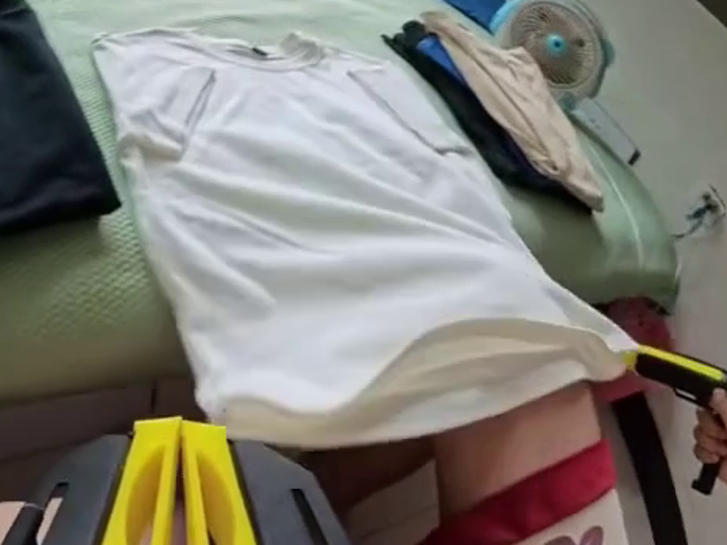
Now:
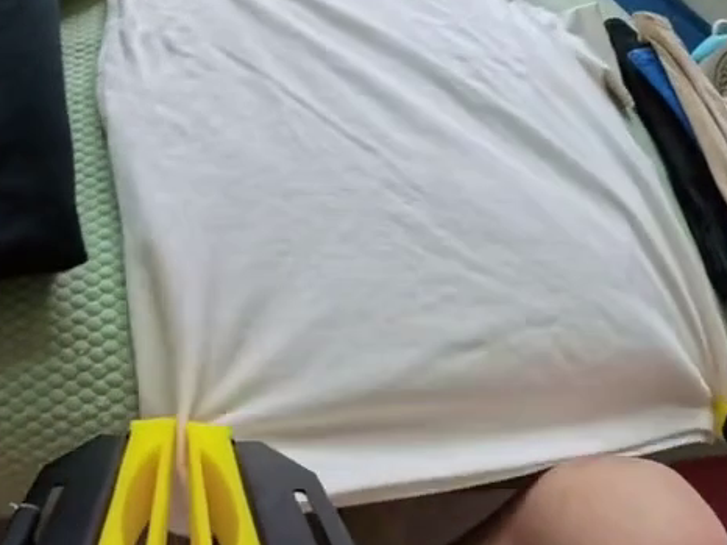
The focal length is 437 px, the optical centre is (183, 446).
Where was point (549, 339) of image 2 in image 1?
[368, 218]
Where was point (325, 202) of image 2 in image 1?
[228, 173]
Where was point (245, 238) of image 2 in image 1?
[193, 193]
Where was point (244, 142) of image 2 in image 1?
[180, 150]
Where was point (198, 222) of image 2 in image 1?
[168, 189]
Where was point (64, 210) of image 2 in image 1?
[108, 182]
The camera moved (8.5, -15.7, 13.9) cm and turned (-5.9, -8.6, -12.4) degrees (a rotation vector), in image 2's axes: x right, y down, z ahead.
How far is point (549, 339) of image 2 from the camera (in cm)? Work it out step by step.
Match in image 1: (368, 218)
Lens distortion: too large to triangulate
Depth by eye ≈ 19.0 cm
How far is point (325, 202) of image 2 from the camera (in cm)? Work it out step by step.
Match in image 1: (228, 173)
Lens distortion: too large to triangulate
Depth by eye ≈ 19.3 cm
